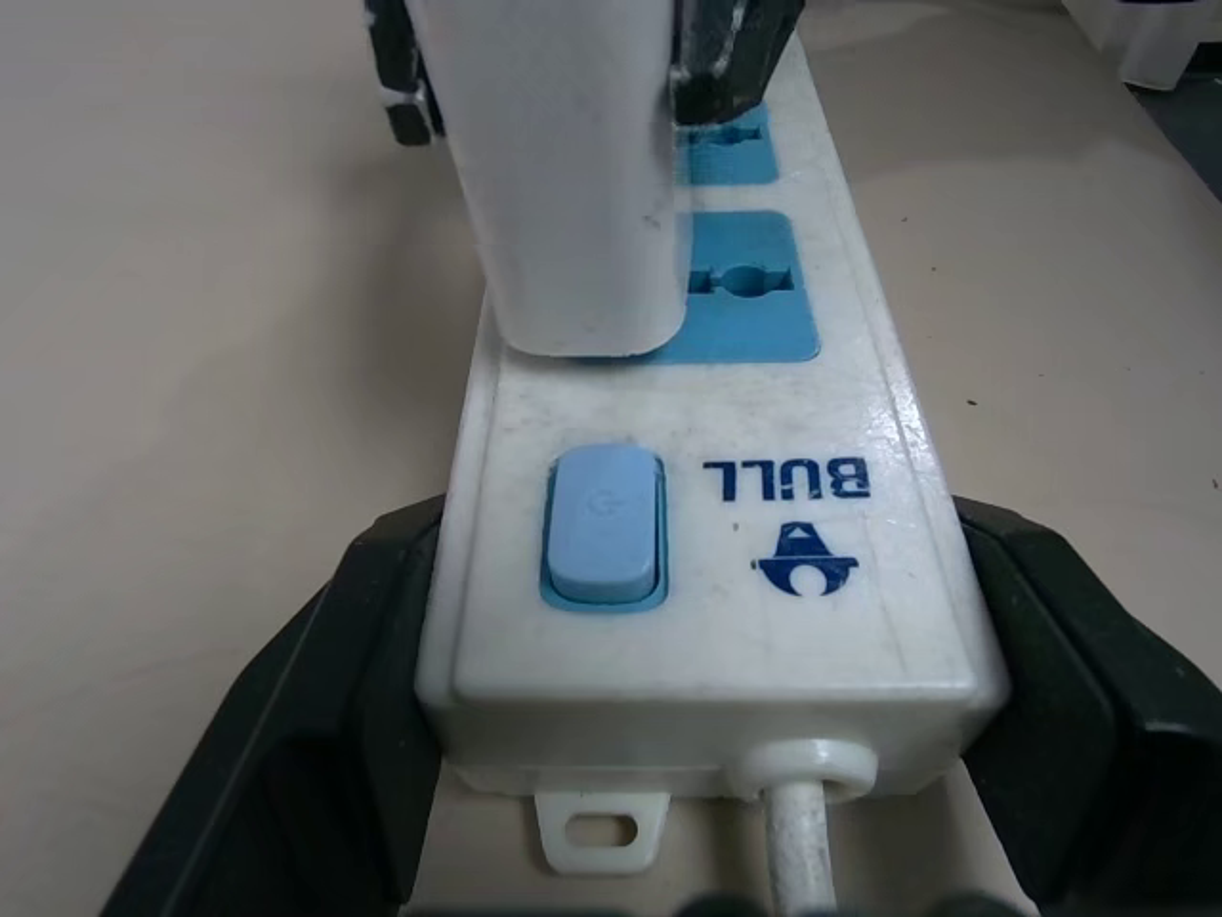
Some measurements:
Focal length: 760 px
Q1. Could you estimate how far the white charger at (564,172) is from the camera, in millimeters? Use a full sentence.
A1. Seen from the camera, the white charger at (564,172) lies at a depth of 70 millimeters.

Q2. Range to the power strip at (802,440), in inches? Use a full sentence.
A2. Relative to the camera, the power strip at (802,440) sits at a depth of 3.4 inches.

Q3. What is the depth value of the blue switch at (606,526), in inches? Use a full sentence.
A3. The camera is separated from the blue switch at (606,526) by 3.0 inches.

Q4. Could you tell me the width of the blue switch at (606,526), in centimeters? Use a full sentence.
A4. The physical width of the blue switch at (606,526) comes out to 1.1 centimeters.

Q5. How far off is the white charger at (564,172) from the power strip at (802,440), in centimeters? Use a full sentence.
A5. Going straight from the power strip at (802,440) to the white charger at (564,172) covers 4.0 centimeters.

